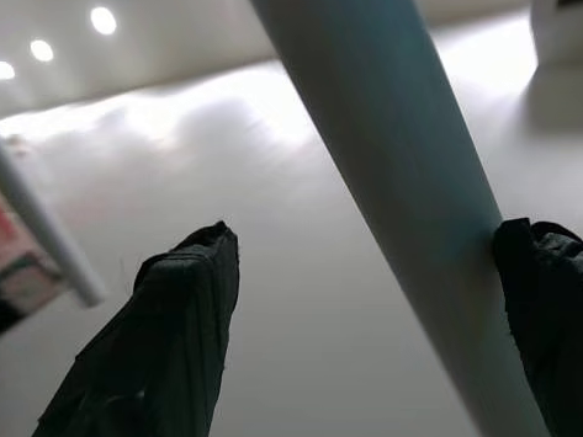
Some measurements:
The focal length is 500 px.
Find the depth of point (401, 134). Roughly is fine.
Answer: roughly 88 mm
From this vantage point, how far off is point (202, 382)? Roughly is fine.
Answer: roughly 80 mm
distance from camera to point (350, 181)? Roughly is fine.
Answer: roughly 97 mm
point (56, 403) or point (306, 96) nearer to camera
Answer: point (56, 403)
